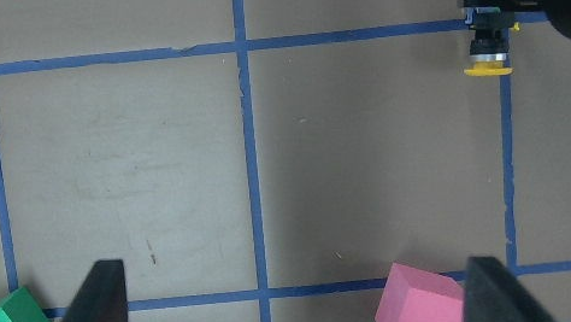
Are my finger tips less than 80 centimeters off from the pink cube at (419, 308)? Reply YES or NO.
YES.

Are my finger tips less than 90 centimeters off from the green cube at (16, 314)? Reply YES or NO.
YES.

